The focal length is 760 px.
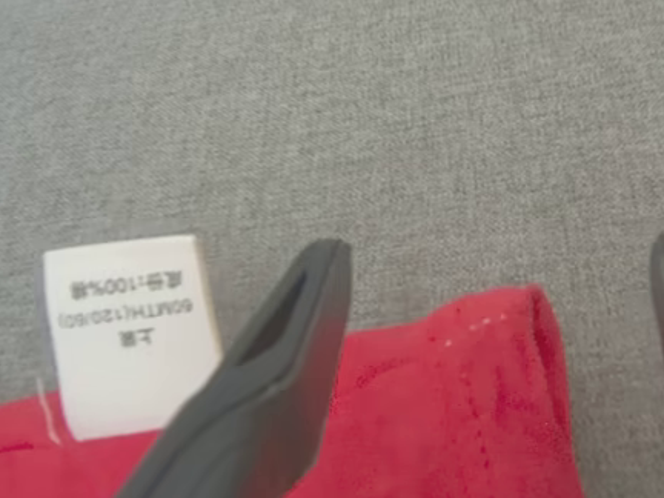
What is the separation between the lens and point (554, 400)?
11.8 cm

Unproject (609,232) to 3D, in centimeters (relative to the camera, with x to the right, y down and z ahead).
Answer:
(5.3, -0.3, 13.8)

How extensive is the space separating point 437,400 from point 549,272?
0.04m

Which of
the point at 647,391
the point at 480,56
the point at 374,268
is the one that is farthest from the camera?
the point at 480,56

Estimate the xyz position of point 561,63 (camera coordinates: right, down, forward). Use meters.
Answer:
(0.052, -0.043, 0.164)

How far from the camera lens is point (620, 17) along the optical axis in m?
0.17

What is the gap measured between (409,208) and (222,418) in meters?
0.08

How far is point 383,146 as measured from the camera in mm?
169

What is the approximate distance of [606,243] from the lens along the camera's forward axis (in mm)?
137

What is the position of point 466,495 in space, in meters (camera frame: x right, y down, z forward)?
(0.020, 0.038, 0.115)

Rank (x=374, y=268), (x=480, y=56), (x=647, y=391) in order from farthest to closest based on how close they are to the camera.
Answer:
(x=480, y=56)
(x=374, y=268)
(x=647, y=391)

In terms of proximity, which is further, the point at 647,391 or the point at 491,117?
the point at 491,117

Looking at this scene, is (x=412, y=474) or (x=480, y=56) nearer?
(x=412, y=474)

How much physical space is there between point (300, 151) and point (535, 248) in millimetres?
62

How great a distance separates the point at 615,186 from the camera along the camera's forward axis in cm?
14.2

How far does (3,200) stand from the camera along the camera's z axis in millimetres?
202

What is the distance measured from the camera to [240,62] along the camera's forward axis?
20.3 centimetres

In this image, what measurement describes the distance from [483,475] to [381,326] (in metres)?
0.04

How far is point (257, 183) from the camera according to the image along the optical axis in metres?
0.18

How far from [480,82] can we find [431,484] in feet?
0.31

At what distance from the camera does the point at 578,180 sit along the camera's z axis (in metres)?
0.15

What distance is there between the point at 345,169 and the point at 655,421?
8.6 cm

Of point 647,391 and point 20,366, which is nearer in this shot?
point 647,391
